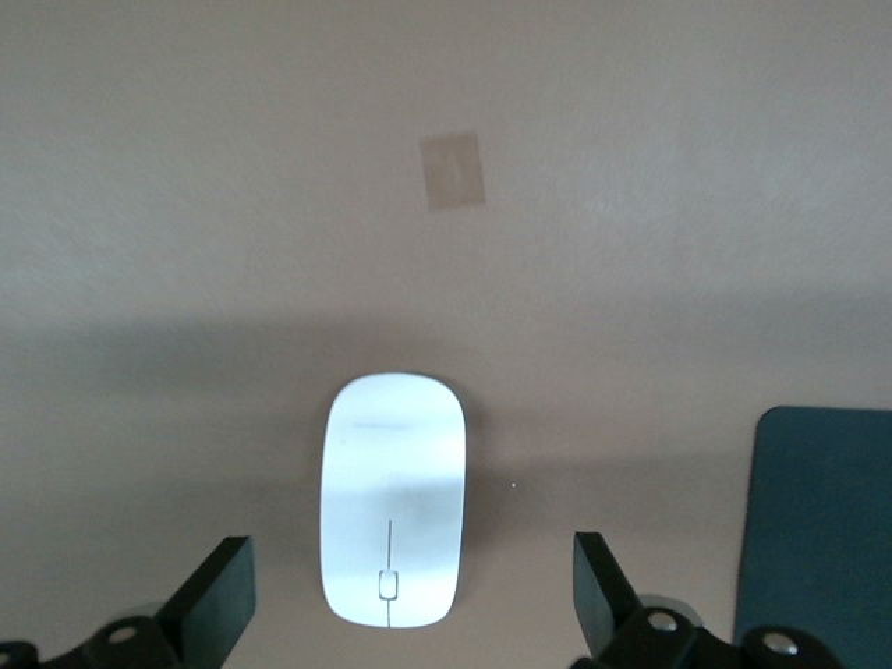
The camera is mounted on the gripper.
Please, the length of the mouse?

Approximately 11 centimeters.

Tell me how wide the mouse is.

Approximately 6 centimeters.

